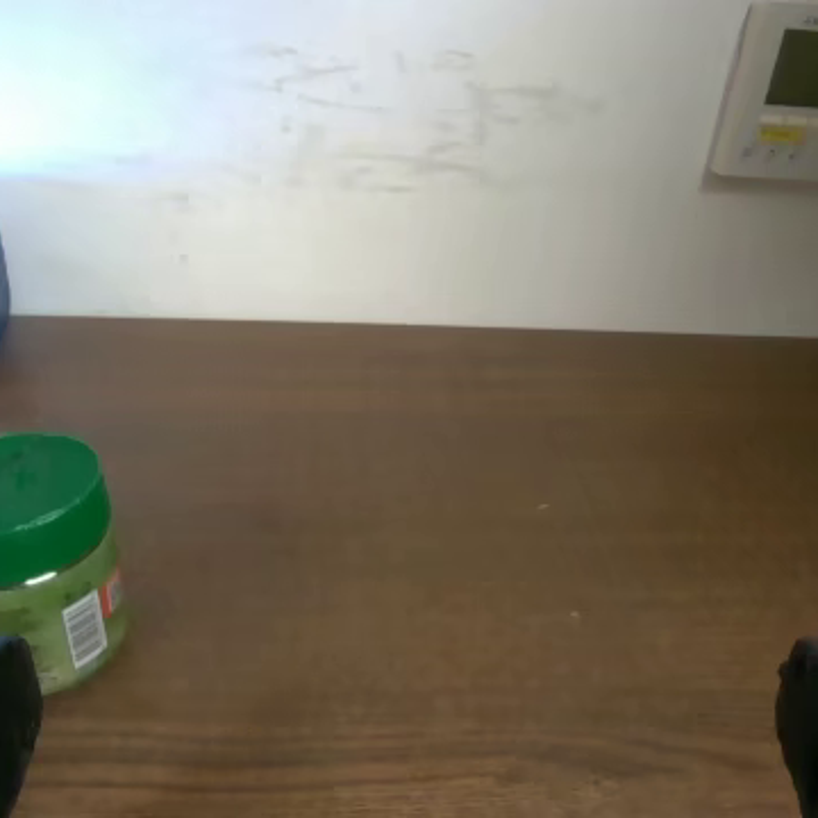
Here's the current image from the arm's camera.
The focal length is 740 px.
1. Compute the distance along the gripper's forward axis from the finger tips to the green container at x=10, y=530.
13.3 cm or so.
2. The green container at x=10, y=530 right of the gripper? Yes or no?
No.
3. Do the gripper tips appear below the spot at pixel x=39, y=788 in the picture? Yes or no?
No.
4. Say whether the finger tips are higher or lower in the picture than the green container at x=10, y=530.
The finger tips are lower in the picture.
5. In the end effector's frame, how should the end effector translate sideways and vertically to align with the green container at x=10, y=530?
Shift 13.1 cm to the left and 6.9 cm down.
